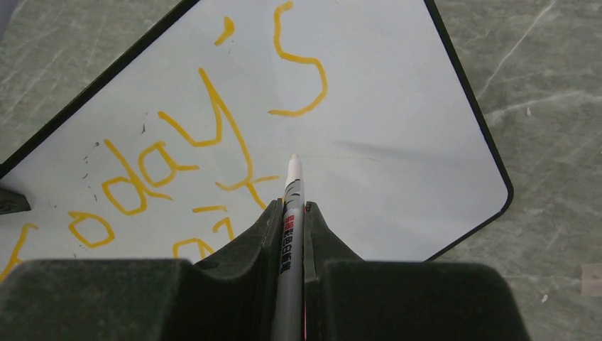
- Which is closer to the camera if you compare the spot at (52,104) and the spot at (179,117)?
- the spot at (179,117)
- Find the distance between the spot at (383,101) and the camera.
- 217 millimetres
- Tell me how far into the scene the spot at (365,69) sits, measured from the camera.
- 205 millimetres
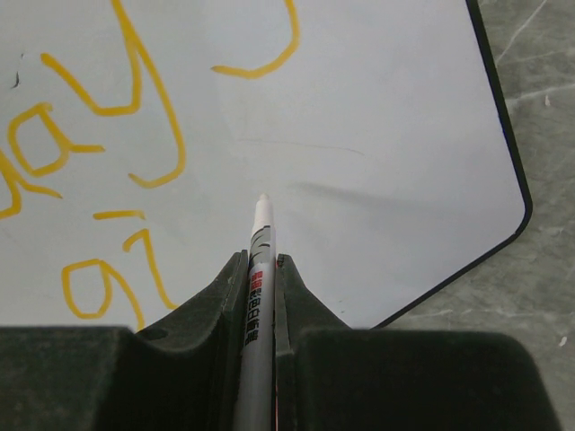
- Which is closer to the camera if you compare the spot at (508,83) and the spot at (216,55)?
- the spot at (216,55)
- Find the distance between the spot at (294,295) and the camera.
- 101 millimetres
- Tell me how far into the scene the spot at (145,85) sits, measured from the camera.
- 173 millimetres
